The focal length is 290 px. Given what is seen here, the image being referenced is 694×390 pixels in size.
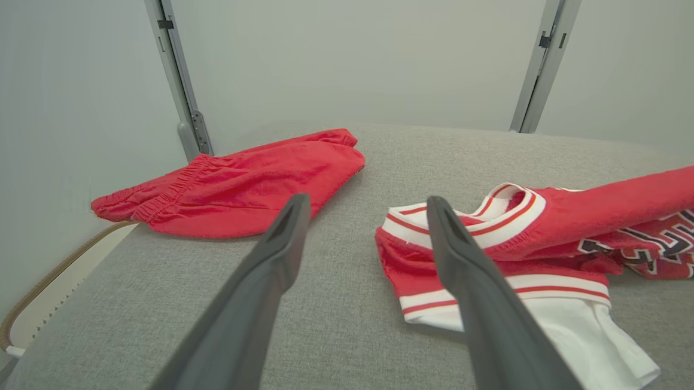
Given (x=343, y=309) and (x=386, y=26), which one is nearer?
(x=343, y=309)

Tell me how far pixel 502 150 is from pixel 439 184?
15.0 centimetres

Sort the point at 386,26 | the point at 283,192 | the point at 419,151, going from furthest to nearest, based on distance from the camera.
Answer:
the point at 386,26
the point at 419,151
the point at 283,192

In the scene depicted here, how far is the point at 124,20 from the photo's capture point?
1.988 ft

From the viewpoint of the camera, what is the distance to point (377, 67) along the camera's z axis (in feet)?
2.60

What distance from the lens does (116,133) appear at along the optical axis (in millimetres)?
620

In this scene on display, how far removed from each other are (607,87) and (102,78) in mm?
1189

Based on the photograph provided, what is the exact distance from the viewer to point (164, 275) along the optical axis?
247mm

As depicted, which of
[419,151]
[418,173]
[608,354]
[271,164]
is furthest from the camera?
[419,151]

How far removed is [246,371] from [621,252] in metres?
0.27

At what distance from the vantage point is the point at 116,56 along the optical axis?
597 millimetres

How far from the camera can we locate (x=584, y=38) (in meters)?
0.67

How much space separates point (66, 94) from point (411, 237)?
64.6cm

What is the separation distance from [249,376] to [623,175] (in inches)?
18.65

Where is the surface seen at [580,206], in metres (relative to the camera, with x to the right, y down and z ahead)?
(0.178, 0.009, 0.212)

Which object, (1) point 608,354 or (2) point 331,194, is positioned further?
(2) point 331,194

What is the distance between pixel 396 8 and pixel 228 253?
2.356 feet

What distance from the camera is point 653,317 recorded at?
200mm

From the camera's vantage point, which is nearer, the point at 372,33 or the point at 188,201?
the point at 188,201

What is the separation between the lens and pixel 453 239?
0.08 meters

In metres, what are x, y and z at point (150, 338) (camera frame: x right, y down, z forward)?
(-0.137, 0.101, 0.205)

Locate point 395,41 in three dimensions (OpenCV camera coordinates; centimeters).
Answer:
(12.6, -40.1, 74.8)

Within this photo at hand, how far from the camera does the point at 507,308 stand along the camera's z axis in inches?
2.47
